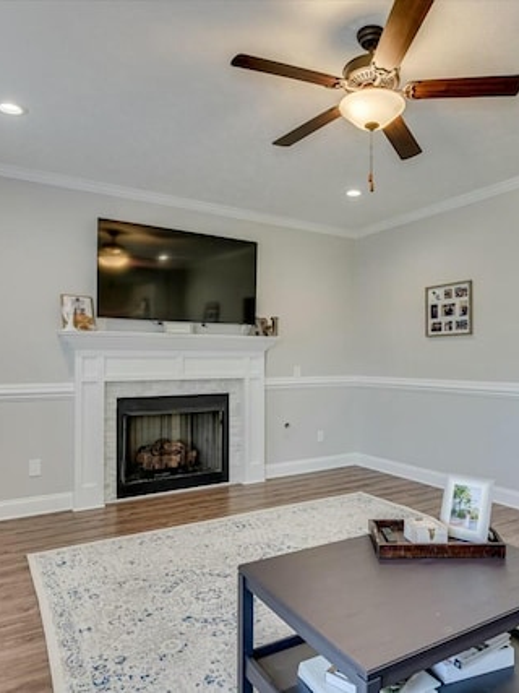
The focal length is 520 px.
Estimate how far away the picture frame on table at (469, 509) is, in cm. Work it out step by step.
Endpoints: (466, 477), (466, 541)
Actual span ≈ 24.3 cm
Apparent span = 541 - 477 = 64 px
Depth = focal length × actual span / apparent span = 520 × 24.3 / 64 = 197.4 cm
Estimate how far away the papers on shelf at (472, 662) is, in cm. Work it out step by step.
Endpoints: (433, 674), (514, 648)
Actual span ≈ 26.4 cm
Apparent span = √((514 - 433)² + (674 - 648)²) = 85 px
Depth = focal length × actual span / apparent span = 520 × 26.4 / 85 = 161.5 cm
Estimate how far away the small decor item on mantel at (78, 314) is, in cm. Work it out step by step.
Endpoints: (78, 295), (78, 330)
Actual span ≈ 28.2 cm
Apparent span = 330 - 295 = 35 px
Depth = focal length × actual span / apparent span = 520 × 28.2 / 35 = 419.0 cm
